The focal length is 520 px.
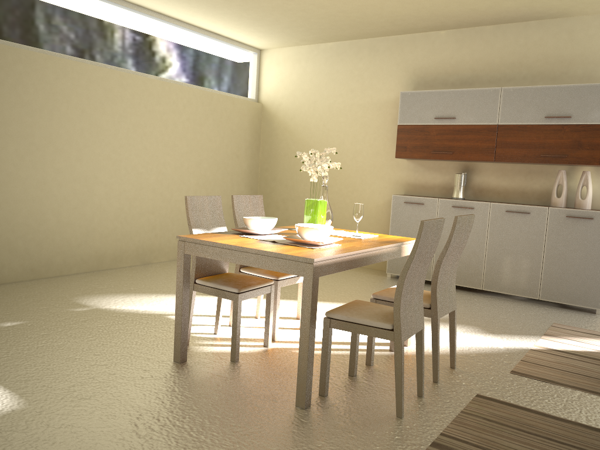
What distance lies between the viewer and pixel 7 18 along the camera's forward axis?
4.80m

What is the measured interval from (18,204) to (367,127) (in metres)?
4.17

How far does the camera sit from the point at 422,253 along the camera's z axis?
2.67 metres

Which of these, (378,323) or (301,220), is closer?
(378,323)

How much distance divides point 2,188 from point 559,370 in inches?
192

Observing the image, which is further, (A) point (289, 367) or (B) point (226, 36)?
(B) point (226, 36)

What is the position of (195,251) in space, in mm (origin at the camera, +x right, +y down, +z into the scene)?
(-620, 155, 3082)

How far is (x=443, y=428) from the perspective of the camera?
8.43 feet

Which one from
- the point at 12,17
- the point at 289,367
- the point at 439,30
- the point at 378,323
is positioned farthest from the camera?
the point at 439,30

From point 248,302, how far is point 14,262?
230cm

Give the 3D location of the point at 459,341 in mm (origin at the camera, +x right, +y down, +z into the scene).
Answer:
(1223, 895, 3979)

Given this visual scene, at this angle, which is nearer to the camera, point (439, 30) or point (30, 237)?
point (30, 237)

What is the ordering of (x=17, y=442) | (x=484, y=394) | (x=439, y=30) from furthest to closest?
1. (x=439, y=30)
2. (x=484, y=394)
3. (x=17, y=442)

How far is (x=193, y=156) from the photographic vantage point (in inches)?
265

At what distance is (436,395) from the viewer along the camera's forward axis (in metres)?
2.96

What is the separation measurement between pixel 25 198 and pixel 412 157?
13.6ft

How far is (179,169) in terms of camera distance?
6.55 meters

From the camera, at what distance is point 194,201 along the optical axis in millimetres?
3509

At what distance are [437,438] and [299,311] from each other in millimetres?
1993

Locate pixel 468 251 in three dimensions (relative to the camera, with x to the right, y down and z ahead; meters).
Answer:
(1.88, 0.30, 5.80)

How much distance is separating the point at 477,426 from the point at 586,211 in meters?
3.37

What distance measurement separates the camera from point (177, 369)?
3114 mm

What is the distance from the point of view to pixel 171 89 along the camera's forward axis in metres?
6.32
